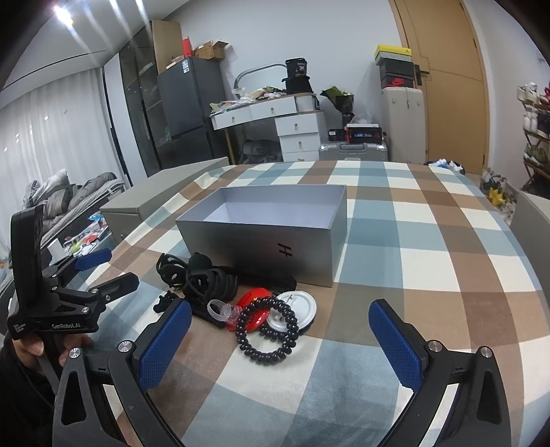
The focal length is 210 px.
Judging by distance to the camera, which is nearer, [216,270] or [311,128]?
[216,270]

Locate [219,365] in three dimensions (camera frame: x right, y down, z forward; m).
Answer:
(-0.049, 0.101, 0.142)

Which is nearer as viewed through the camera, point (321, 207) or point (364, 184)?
point (321, 207)

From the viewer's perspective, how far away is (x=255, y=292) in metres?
0.180

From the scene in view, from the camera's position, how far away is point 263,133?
6.695 feet

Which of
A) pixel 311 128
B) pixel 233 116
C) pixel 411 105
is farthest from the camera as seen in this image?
pixel 233 116

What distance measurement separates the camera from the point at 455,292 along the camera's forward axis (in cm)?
14.8

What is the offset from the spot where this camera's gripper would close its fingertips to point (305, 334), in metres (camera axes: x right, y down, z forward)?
(0.018, 0.040, 0.028)

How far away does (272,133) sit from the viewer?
200.8 cm

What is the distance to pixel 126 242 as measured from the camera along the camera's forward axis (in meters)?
0.352

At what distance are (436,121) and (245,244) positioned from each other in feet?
7.087

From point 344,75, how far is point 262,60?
84.7 cm

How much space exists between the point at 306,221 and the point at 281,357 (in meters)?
0.178

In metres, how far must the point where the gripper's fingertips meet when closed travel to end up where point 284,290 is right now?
0.061

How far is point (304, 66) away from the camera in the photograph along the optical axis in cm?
123.1

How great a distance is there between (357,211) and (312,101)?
5.058 ft

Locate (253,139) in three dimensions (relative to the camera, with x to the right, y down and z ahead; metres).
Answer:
(-0.305, -1.076, 2.107)

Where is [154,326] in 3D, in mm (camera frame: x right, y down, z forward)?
(-56, 39, 76)

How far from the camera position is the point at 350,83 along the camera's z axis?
1486mm

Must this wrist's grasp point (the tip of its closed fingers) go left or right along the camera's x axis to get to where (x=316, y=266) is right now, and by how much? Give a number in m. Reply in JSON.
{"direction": "right", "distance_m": 0.030}

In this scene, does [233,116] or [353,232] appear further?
[233,116]

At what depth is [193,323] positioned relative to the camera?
0.593 feet

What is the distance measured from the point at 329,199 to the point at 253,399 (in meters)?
0.219

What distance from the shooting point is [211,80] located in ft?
5.390

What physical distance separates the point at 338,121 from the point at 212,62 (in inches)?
59.14

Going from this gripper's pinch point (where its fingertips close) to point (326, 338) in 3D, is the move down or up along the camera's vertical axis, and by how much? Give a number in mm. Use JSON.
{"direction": "down", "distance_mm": 41}

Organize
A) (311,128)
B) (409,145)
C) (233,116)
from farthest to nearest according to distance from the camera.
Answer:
(233,116), (311,128), (409,145)
